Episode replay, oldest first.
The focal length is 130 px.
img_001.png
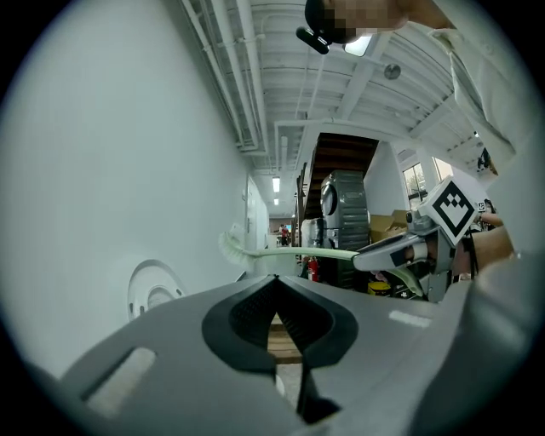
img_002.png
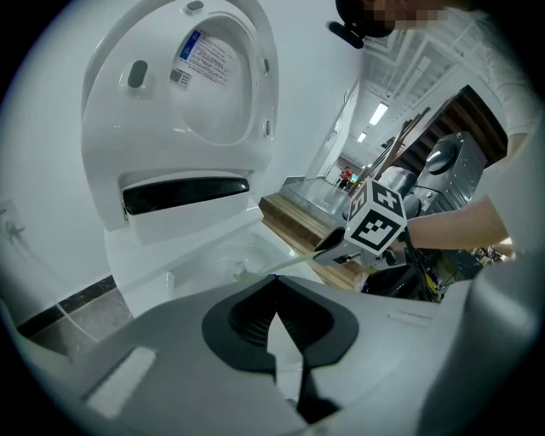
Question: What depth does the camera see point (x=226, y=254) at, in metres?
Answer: about 0.40 metres

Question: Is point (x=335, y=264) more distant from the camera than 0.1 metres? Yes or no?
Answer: yes

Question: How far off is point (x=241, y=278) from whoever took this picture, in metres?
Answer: about 0.40 metres

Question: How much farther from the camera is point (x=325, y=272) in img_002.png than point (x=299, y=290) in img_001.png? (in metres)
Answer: 0.73 metres

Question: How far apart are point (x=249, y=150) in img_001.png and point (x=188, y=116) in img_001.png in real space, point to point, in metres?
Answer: about 1.45 metres

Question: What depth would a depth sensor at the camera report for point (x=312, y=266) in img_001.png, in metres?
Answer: about 1.67 metres

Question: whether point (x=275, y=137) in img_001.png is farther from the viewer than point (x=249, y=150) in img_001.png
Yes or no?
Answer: no

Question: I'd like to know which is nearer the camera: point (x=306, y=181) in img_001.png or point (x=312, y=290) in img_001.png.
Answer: point (x=312, y=290) in img_001.png

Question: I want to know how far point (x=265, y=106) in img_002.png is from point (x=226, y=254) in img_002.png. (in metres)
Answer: about 0.45 metres

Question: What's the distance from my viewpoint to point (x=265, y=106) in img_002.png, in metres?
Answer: about 0.27 metres

